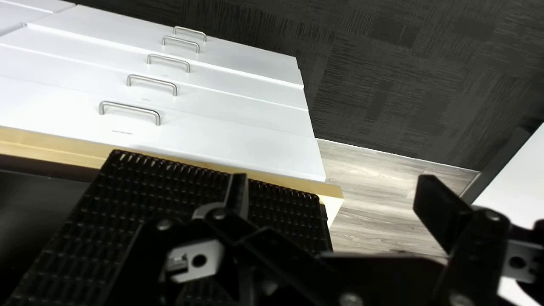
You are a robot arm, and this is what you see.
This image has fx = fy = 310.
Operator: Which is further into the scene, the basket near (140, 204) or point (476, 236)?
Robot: the basket near (140, 204)
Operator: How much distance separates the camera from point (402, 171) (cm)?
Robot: about 161.1 cm
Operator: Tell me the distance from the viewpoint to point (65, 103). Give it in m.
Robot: about 0.556 m
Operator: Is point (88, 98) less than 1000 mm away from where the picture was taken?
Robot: yes
